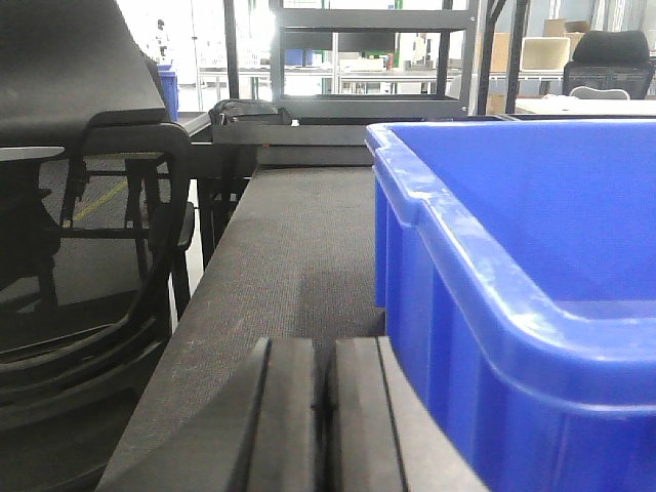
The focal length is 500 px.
the spot at (x=42, y=155) or the spot at (x=540, y=235) farther away	The spot at (x=42, y=155)
more distant of the spot at (x=80, y=78) / the spot at (x=402, y=128)	The spot at (x=80, y=78)
depth of the spot at (x=120, y=391)	86.4 cm
less depth (the spot at (x=457, y=442) vs the spot at (x=62, y=407))	The spot at (x=457, y=442)
line length the spot at (x=80, y=78) to the spot at (x=62, y=407)	50.3 cm
